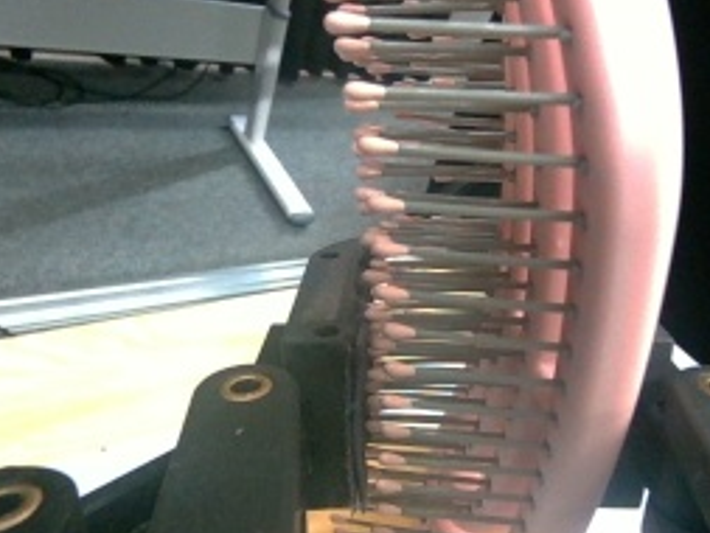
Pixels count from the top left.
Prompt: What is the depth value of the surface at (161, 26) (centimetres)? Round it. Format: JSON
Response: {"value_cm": 143}

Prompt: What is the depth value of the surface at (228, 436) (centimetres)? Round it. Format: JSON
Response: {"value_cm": 7}

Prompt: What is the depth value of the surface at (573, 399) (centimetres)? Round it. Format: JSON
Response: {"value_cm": 7}

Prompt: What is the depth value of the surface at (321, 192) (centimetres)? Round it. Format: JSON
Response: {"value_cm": 167}

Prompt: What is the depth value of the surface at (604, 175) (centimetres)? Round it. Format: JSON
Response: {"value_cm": 6}

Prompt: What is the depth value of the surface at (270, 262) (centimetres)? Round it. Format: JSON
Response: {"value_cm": 139}

